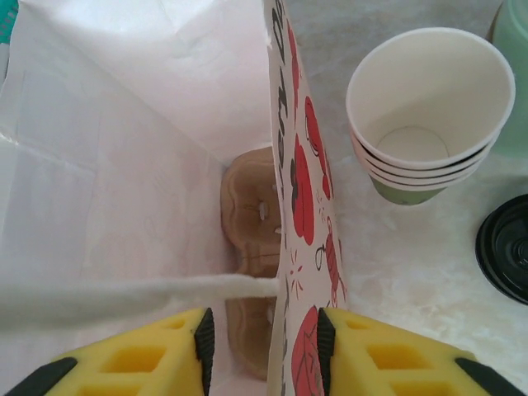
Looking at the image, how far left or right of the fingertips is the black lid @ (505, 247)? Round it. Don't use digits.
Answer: Twenty centimetres right
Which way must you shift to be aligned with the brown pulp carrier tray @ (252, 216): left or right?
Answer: Left
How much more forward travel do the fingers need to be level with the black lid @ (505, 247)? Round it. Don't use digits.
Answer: Sixteen centimetres
